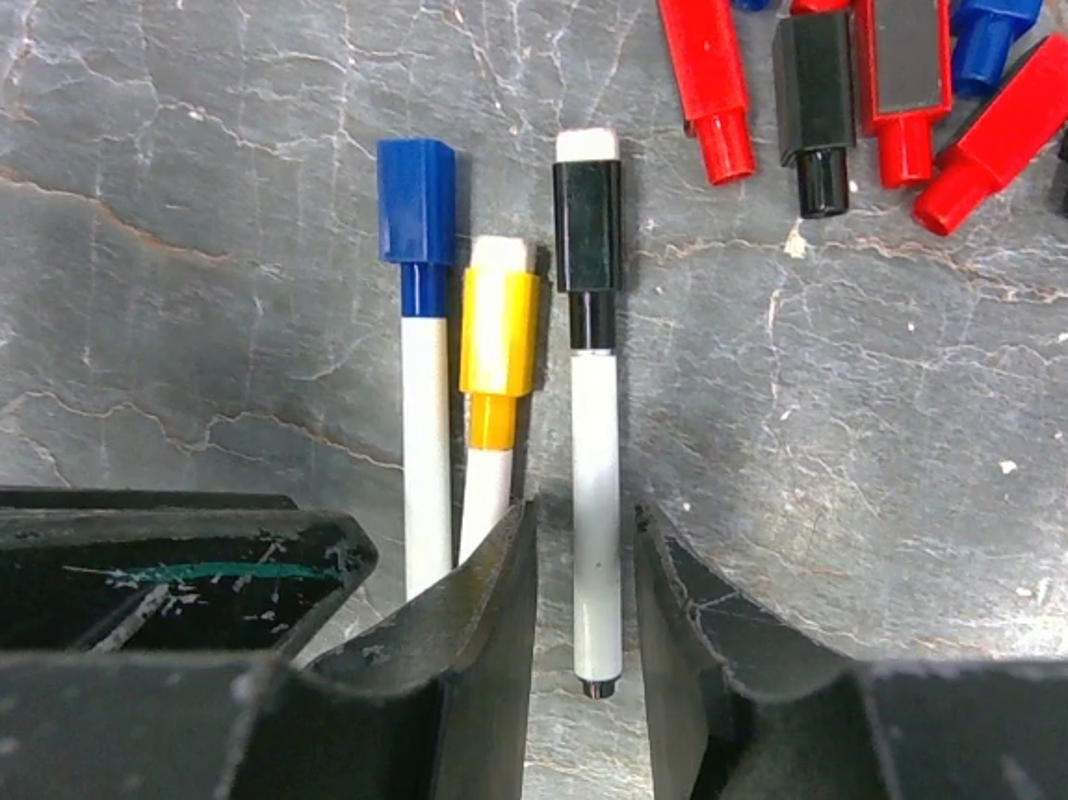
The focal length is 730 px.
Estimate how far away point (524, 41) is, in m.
0.142
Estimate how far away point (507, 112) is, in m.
0.144
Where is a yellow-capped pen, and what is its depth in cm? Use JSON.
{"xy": [502, 286], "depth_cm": 13.6}
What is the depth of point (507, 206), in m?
0.147
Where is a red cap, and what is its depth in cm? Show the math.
Location: (1059, 75)
Endpoints: (980, 117), (1028, 160)
Span in pixels = √((1028 - 980)² + (160 - 117)²) = 64 px
Actual span ≈ 1.1 cm
Depth = focal length · actual span / span in pixels = 730 · 1.1 / 64 = 12.5 cm
